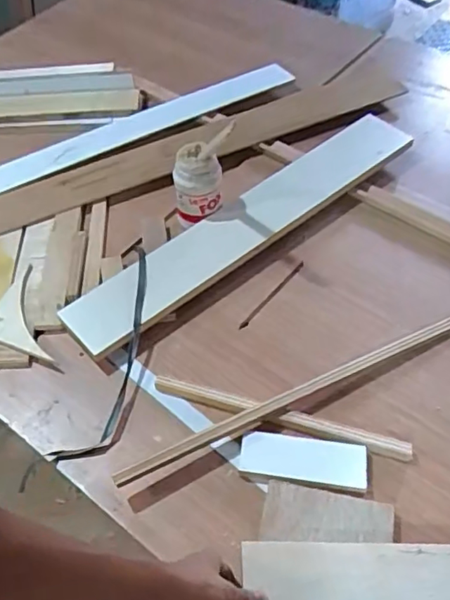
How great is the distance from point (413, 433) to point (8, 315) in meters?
0.621

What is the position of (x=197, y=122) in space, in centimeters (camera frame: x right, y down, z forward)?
(-6.0, -34.1, 116.2)

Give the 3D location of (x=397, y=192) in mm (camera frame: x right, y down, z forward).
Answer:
(297, -179, 1037)

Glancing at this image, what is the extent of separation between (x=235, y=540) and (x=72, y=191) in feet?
2.290

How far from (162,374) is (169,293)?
0.131 m

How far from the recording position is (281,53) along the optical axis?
138.7 cm

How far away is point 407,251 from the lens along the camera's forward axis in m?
0.966

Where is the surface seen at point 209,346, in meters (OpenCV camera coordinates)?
(-0.027, 0.075, 0.838)

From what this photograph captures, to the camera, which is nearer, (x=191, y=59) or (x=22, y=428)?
(x=22, y=428)

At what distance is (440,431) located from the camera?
0.750m

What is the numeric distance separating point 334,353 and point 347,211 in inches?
11.83

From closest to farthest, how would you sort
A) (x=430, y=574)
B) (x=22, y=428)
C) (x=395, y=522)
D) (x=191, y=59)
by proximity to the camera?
(x=430, y=574)
(x=395, y=522)
(x=22, y=428)
(x=191, y=59)

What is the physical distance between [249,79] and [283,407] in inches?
29.46

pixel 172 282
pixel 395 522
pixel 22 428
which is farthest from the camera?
pixel 172 282

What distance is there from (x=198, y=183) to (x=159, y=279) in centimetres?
17.4

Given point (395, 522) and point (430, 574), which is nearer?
point (430, 574)

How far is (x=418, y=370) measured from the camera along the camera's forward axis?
32.00 inches

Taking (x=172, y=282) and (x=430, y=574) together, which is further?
(x=172, y=282)

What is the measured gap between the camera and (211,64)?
1422mm

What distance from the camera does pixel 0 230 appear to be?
981 millimetres

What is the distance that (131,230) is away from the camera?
1.002 m

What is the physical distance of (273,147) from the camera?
3.653 feet

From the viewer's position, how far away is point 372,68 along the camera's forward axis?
127.3 cm
